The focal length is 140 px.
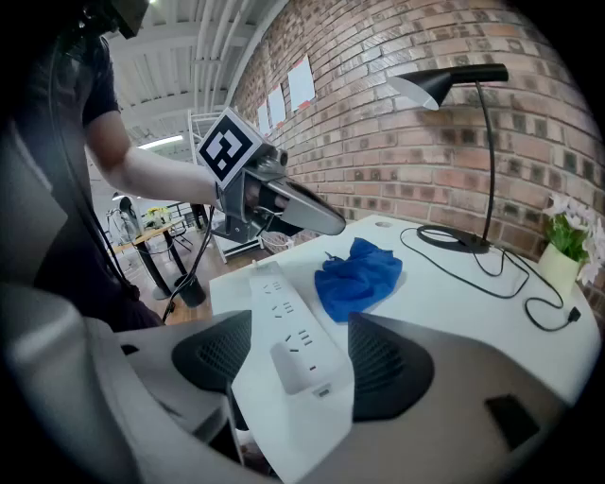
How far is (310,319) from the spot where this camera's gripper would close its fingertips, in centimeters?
4.9

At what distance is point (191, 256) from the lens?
211.9 centimetres

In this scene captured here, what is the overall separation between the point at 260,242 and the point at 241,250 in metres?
0.300

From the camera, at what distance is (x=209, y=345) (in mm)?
51

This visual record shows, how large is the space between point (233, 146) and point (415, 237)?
44.1cm

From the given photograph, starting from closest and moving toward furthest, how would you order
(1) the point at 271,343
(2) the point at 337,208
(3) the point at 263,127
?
(1) the point at 271,343
(2) the point at 337,208
(3) the point at 263,127

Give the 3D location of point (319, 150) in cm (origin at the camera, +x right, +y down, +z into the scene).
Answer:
(9.6, -45.8, 66.3)

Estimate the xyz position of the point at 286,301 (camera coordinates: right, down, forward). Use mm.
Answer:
(-18, 76, 168)

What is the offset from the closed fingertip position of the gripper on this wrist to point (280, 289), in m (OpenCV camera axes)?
(-0.022, 0.016, 0.081)

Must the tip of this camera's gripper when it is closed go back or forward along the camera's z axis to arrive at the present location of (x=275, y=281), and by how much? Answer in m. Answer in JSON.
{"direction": "forward", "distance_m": 0.099}

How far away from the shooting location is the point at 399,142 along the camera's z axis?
0.370 m

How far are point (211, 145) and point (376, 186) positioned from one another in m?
0.558

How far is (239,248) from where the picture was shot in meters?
1.946

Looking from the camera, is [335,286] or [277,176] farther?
[335,286]

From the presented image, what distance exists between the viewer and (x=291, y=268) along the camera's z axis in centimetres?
28.0

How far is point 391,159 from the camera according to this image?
0.416 m

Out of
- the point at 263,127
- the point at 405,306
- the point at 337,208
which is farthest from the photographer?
the point at 263,127

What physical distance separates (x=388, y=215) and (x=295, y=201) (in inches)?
19.63

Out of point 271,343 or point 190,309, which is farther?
point 190,309

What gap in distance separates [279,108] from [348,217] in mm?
894

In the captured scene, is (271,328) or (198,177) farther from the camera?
(198,177)

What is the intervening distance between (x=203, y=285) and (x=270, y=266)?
5.377 feet

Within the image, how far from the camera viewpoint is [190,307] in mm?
1074

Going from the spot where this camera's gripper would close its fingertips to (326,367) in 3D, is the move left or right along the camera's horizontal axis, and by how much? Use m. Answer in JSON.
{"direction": "right", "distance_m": 0.028}

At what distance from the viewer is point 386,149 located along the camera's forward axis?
41.8 centimetres

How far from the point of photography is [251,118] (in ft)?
3.695

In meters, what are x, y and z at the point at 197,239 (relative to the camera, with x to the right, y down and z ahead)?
(-2.382, 0.001, 2.848)
